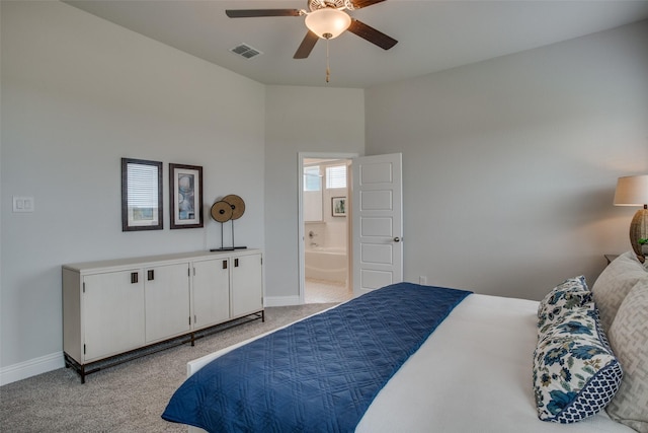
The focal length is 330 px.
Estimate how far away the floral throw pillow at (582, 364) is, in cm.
98.4
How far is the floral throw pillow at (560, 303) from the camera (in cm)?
160.6
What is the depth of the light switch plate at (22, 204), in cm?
250.2
